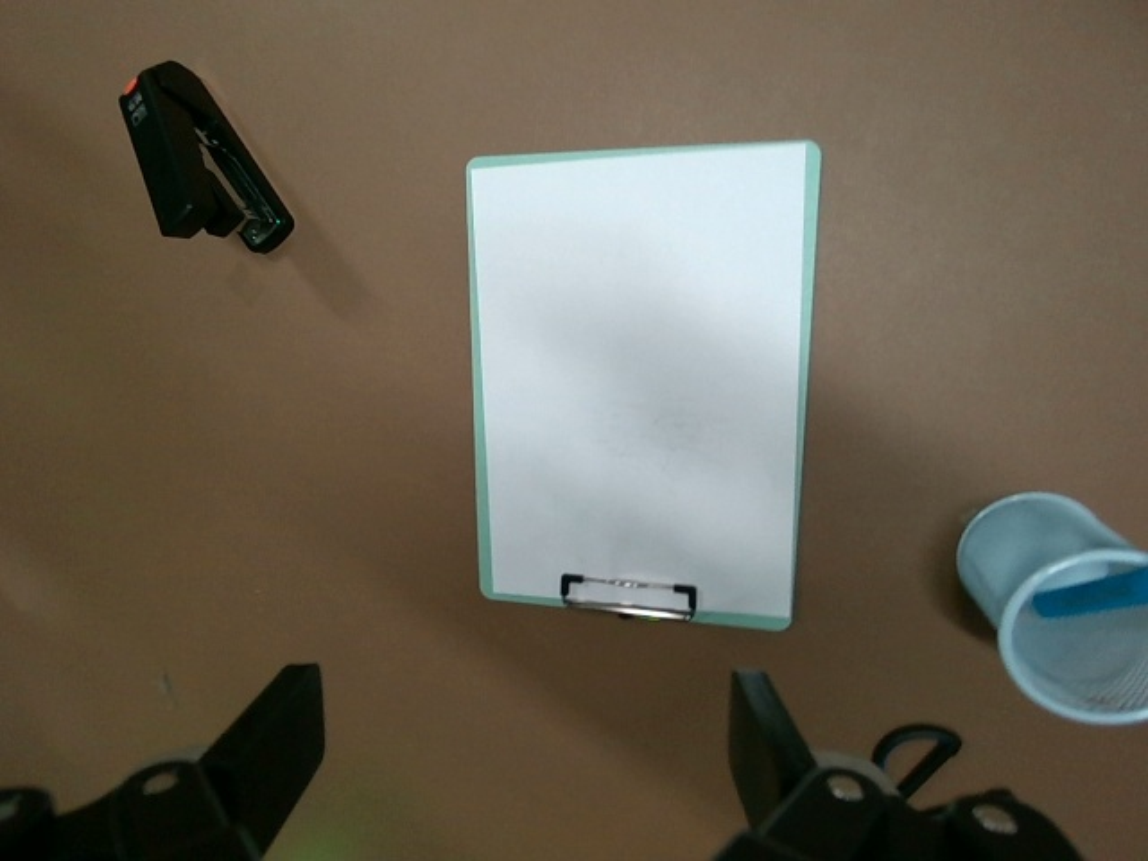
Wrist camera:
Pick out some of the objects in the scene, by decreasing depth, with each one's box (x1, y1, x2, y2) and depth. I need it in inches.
1. green clipboard: [466, 142, 820, 630]; 17.6 in
2. black stapler: [118, 61, 294, 253]; 17.1 in
3. light blue mesh cup: [956, 493, 1148, 725]; 14.5 in
4. blue pen: [1033, 567, 1148, 617]; 14.1 in

